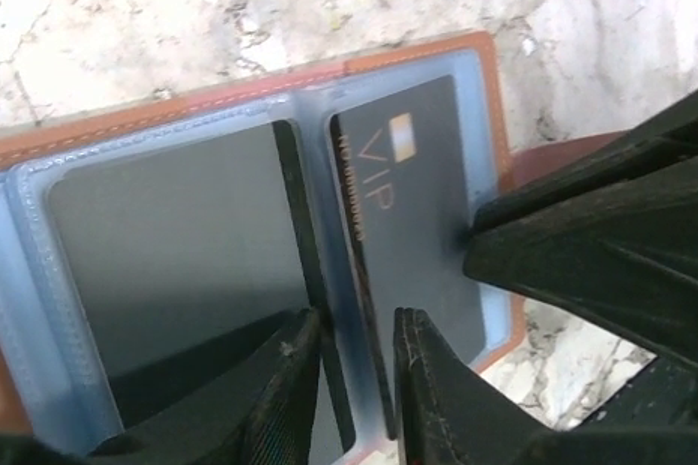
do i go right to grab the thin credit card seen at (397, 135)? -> Yes
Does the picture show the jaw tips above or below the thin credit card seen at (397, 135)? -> In the picture, the jaw tips are below the thin credit card seen at (397, 135).
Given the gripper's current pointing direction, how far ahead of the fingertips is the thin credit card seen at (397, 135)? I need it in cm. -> Around 4.6 centimetres forward.
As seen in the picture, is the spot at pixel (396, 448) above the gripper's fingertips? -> No.
